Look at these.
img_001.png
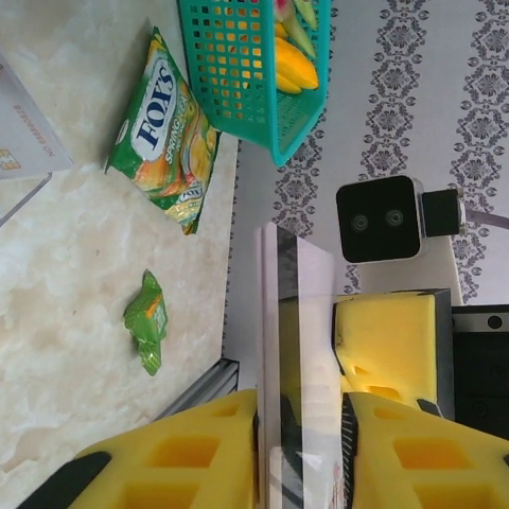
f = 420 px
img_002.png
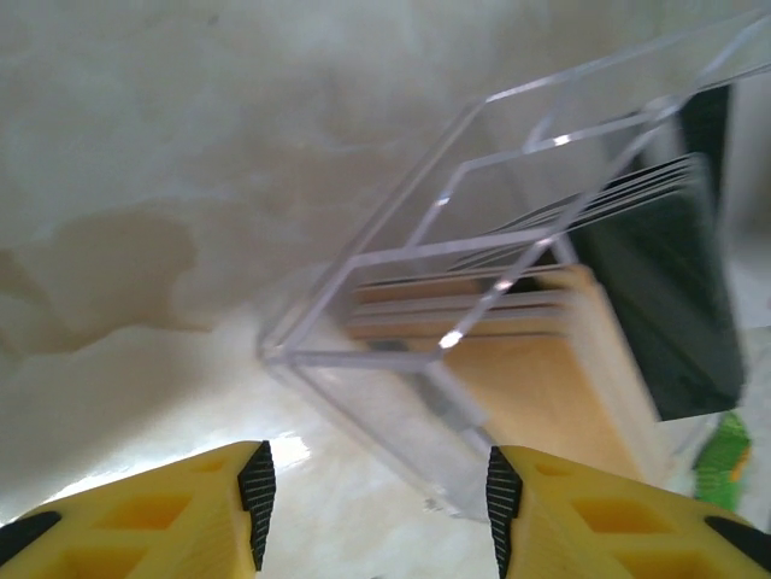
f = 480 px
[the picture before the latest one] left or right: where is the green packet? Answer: left
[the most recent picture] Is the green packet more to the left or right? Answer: right
